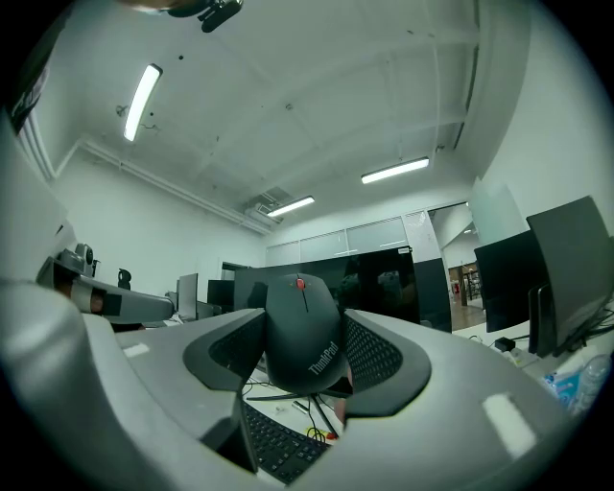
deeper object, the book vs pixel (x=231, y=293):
Not in this picture
black computer mouse pixel:
(x=306, y=335)
pixel (x=257, y=191) depth from viewpoint:
3.23 m
pixel (x=282, y=245) distance to camera:
3.67 m
